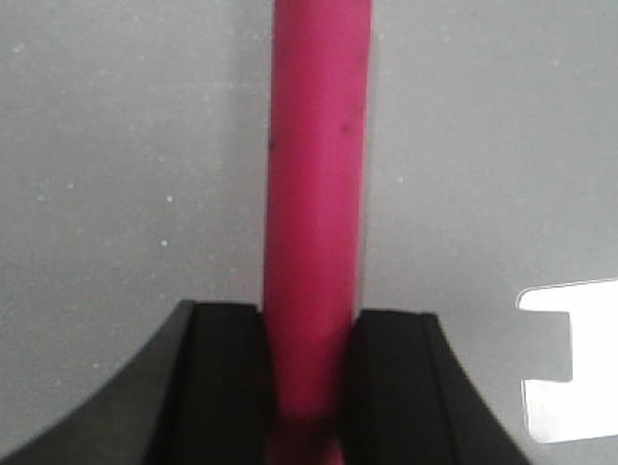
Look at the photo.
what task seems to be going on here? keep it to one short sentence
the gripper seems to be grasping or moving a long pinkish-red rod over a grey surface.
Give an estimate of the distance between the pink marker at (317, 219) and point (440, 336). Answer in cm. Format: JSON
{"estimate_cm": 2.6}
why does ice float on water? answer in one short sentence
ice is less dense than liquid water because its molecules spread out when it freezes.
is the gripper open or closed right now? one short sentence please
it looks closed around something, with a dark finger on each side.
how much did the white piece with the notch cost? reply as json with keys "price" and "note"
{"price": null, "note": "can't tell the price from a photo"}
